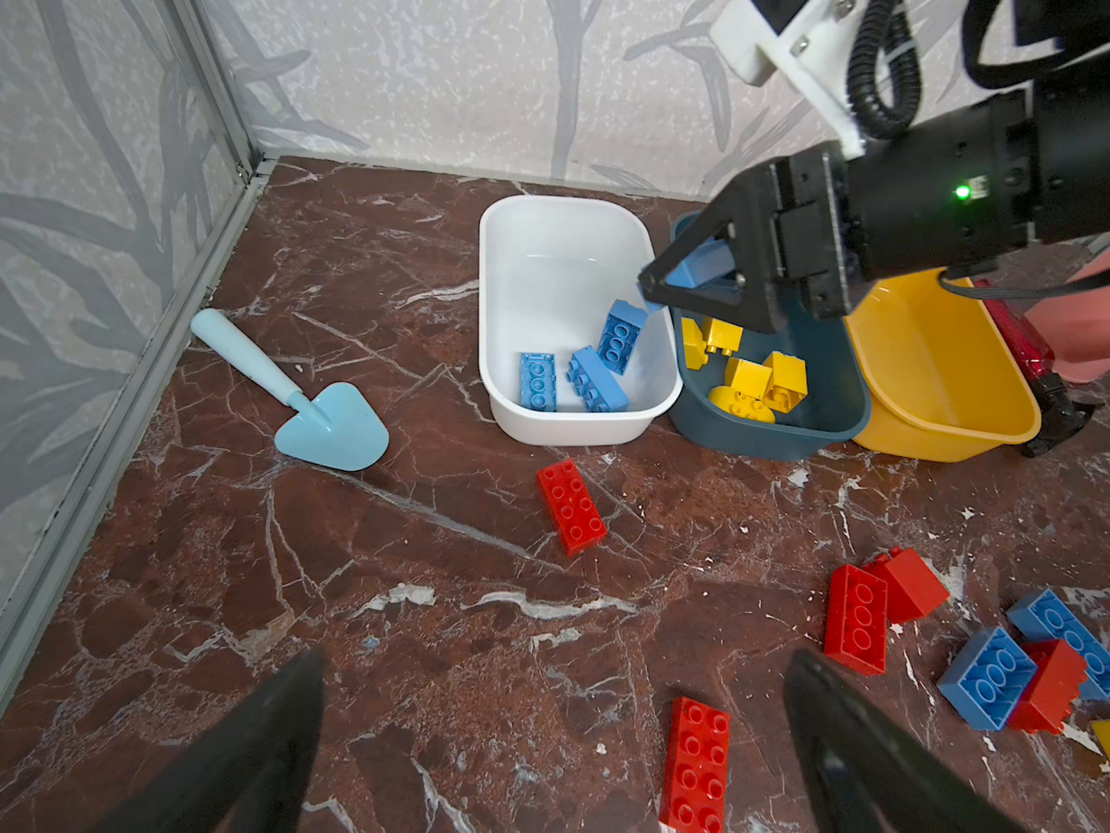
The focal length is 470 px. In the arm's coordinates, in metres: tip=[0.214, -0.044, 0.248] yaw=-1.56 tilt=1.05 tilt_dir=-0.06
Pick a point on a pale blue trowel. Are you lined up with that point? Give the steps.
Pale blue trowel: pixel (328, 432)
Spot straight below the gripper: (502, 727)
Gap right in the picture ~ -0.150 m
Gap up in the picture ~ 0.191 m
Picture right, in the arm's axes = (cos(yaw), sin(yaw)) = (cos(-1.56), sin(-1.56)) = (0.011, -1.000)
Picture up, in the arm's axes = (-sin(yaw), cos(yaw)) = (1.000, 0.011)
Move = gap right * picture right + gap up * picture up = -0.150 * (0.011, -1.000) + 0.191 * (1.000, 0.011) = (0.189, 0.152) m
Target = tip + move = (0.214, -0.044) + (0.189, 0.152) = (0.403, 0.108) m
Length of the move = sqrt(0.189**2 + 0.152**2) = 0.243 m
Lined up (within 0.02 m)? 0.243 >= 0.02, so no
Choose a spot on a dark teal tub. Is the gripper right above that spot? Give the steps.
Dark teal tub: pixel (769, 432)
Spot straight below the gripper: (502, 727)
Gap right in the picture ~ 0.193 m
Gap up in the picture ~ 0.177 m
Picture right, in the arm's axes = (cos(yaw), sin(yaw)) = (cos(-1.56), sin(-1.56)) = (0.011, -1.000)
Picture up, in the arm's axes = (-sin(yaw), cos(yaw)) = (1.000, 0.011)
Move = gap right * picture right + gap up * picture up = 0.193 * (0.011, -1.000) + 0.177 * (1.000, 0.011) = (0.179, -0.191) m
Target = tip + move = (0.214, -0.044) + (0.179, -0.191) = (0.393, -0.235) m
Length of the move = sqrt(0.179**2 + (-0.191)**2) = 0.262 m
Lined up (within 0.02 m)? 0.262 >= 0.02, so no
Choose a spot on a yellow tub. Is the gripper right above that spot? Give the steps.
Yellow tub: pixel (935, 432)
Spot straight below the gripper: (502, 727)
Gap right in the picture ~ 0.340 m
Gap up in the picture ~ 0.185 m
Picture right, in the arm's axes = (cos(yaw), sin(yaw)) = (cos(-1.56), sin(-1.56)) = (0.011, -1.000)
Picture up, in the arm's axes = (-sin(yaw), cos(yaw)) = (1.000, 0.011)
Move = gap right * picture right + gap up * picture up = 0.340 * (0.011, -1.000) + 0.185 * (1.000, 0.011) = (0.189, -0.338) m
Target = tip + move = (0.214, -0.044) + (0.189, -0.338) = (0.403, -0.382) m
Length of the move = sqrt(0.189**2 + (-0.338)**2) = 0.387 m
Lined up (within 0.02 m)? 0.387 >= 0.02, so no
